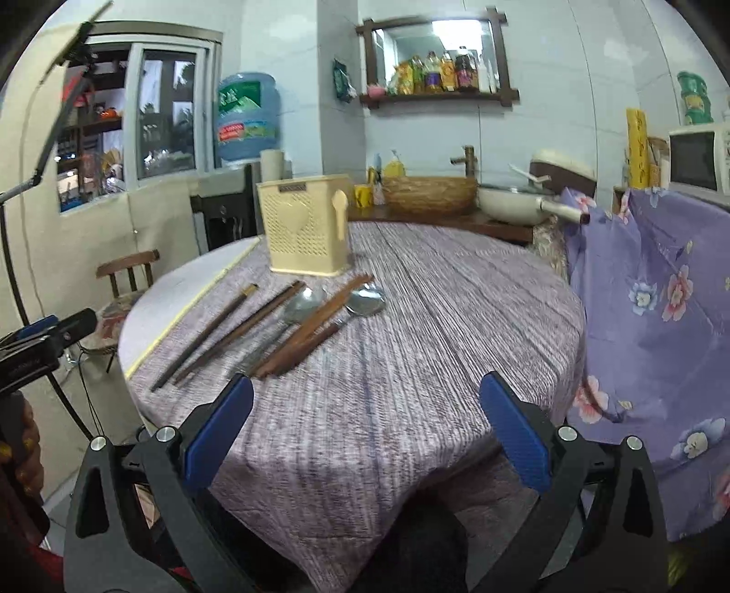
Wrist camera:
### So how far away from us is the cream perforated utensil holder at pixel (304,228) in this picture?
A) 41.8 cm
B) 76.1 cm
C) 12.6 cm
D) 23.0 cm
A)

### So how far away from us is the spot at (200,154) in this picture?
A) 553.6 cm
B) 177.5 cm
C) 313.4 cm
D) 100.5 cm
D)

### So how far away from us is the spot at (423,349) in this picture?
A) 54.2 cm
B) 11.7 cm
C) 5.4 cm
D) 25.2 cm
D)

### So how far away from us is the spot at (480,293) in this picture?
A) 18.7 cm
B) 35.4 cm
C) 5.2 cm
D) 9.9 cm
B)

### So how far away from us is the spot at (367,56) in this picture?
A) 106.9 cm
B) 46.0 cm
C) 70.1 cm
A)

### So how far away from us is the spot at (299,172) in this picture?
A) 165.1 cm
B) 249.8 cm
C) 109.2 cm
C)

